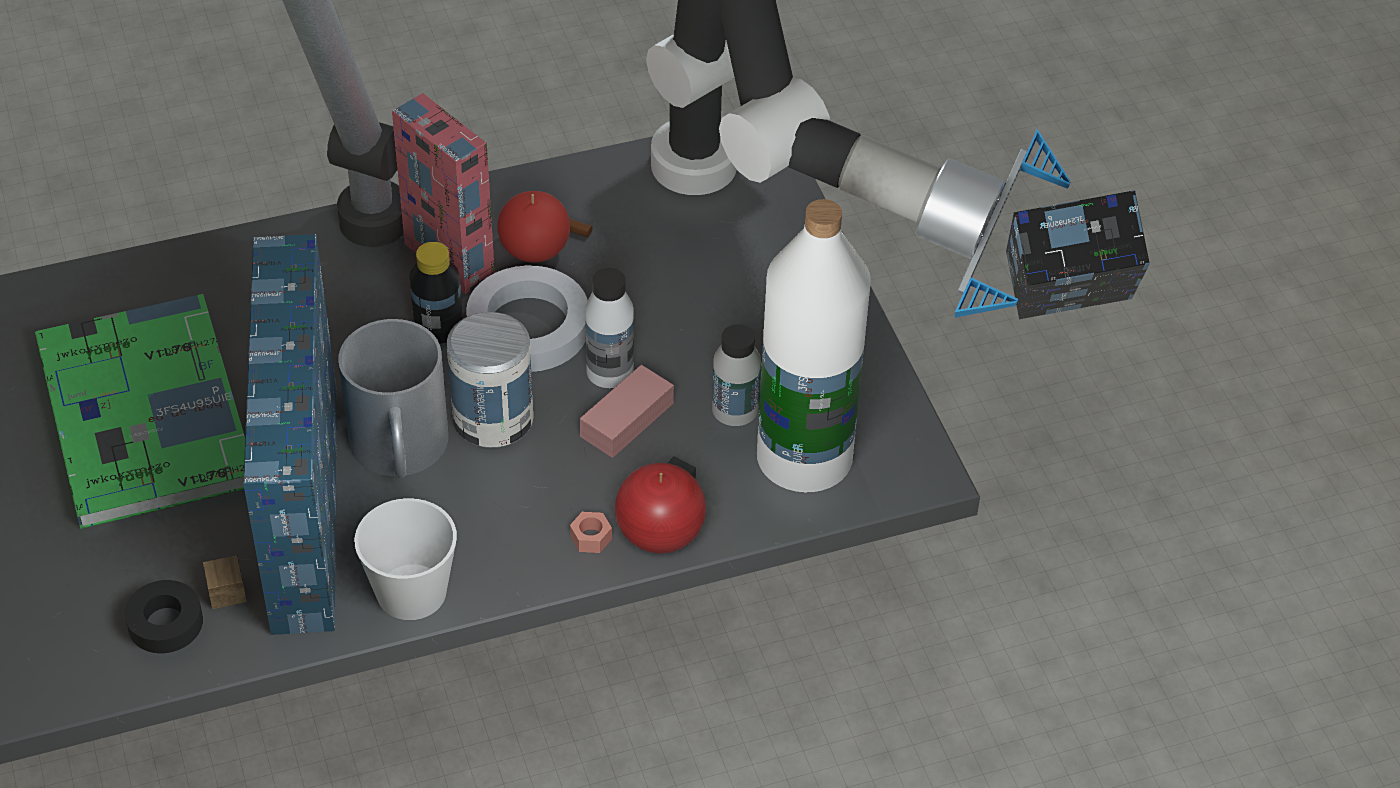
Pixel (175, 229) lies at roughly 3.44 m from the camera.
The bottle near (609, 329) lies at roughly 2.30 m from the camera.
The block near (626, 411) lies at roughly 2.30 m from the camera.
The book near (143, 410) lies at roughly 2.30 m from the camera.
Pixel (455, 423) lies at roughly 2.31 m from the camera.
Pixel (293, 582) lies at roughly 2.11 m from the camera.
Pixel (743, 146) is at a depth of 2.18 m.
